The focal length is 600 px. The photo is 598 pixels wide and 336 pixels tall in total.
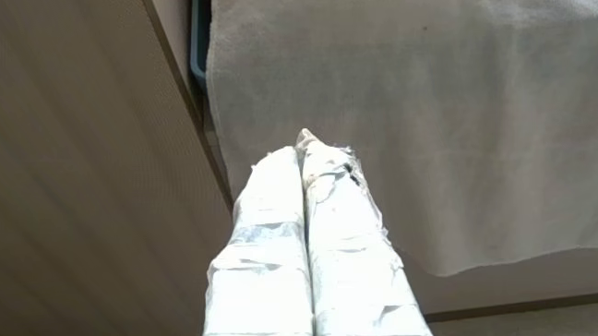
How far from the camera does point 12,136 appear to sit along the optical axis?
345 millimetres

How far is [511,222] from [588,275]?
20.3cm

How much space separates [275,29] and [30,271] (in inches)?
12.04

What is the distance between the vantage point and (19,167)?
370 mm

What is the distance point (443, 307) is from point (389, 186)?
27.9cm

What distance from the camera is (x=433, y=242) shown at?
47.0 centimetres

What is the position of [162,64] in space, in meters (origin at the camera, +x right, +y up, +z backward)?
(-0.074, 0.056, -0.315)

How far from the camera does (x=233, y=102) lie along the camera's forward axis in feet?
1.200

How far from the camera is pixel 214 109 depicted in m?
0.367

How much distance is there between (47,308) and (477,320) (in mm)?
473

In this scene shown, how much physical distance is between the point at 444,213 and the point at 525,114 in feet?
0.322

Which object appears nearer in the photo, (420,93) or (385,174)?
(420,93)

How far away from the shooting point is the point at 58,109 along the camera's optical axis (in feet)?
1.091

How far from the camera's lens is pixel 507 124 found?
15.30 inches

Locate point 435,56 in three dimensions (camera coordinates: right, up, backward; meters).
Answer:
(0.078, 0.064, -0.351)

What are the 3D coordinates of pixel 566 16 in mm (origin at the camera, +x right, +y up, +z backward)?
(148, 84, -344)

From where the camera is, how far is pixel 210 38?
0.356 m

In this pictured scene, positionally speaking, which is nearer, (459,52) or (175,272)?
(459,52)

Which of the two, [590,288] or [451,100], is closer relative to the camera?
[451,100]

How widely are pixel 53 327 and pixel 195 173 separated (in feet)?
0.997

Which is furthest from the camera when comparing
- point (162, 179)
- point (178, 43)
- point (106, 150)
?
point (162, 179)

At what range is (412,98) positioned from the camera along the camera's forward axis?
0.371 meters

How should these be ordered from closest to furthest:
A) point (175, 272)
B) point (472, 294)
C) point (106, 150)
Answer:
point (106, 150) < point (175, 272) < point (472, 294)
